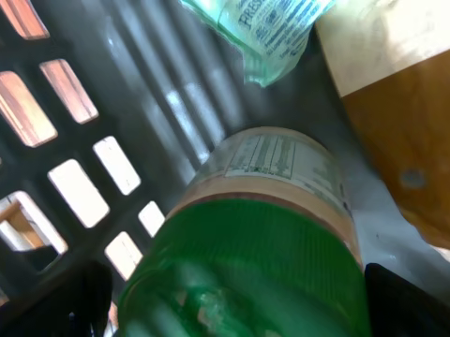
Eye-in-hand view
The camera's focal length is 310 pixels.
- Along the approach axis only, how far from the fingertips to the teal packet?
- 1.1 in
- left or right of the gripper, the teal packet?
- right
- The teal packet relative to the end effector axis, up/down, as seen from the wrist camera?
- 2.8 in up
